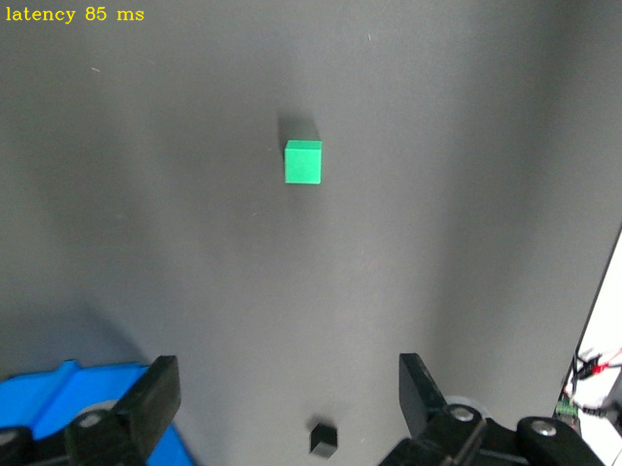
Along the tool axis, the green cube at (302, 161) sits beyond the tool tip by 21.8 cm.
